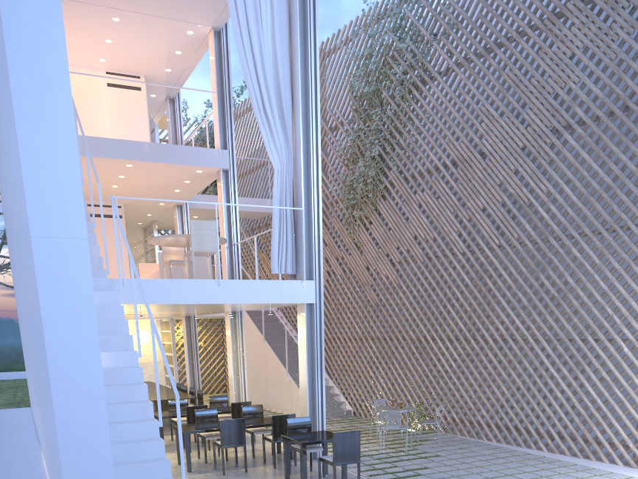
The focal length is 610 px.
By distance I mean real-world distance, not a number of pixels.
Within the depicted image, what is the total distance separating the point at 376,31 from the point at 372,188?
4.49 ft

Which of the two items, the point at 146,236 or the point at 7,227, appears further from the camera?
the point at 146,236

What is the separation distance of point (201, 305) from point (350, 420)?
9.22 ft

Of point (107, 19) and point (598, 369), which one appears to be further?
point (107, 19)

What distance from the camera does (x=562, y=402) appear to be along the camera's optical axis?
483 centimetres

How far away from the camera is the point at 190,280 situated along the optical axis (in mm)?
4459

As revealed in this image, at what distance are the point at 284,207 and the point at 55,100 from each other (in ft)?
8.11

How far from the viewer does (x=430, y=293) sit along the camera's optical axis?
6.27 meters

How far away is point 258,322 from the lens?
848 centimetres

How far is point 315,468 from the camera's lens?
441 cm

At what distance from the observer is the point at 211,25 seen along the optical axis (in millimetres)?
6771

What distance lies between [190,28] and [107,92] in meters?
1.38

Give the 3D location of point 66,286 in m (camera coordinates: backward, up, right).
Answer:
(-2.34, -0.16, -0.92)

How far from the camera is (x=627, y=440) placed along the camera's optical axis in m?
4.32

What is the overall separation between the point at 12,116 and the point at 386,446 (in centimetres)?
382

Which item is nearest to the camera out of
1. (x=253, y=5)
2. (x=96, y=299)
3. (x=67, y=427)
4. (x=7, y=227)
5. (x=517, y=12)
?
(x=67, y=427)

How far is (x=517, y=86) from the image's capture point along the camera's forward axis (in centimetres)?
570

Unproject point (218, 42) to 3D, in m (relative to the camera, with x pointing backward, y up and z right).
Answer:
(-6.88, 1.69, -0.95)

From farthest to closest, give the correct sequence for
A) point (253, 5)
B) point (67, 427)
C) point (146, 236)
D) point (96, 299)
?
point (146, 236) → point (253, 5) → point (96, 299) → point (67, 427)

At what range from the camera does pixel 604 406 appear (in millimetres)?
4530

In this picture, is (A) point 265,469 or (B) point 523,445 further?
(B) point 523,445

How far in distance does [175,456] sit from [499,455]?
272 centimetres

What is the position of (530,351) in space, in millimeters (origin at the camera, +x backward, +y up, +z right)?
(-5191, -877, 1772)
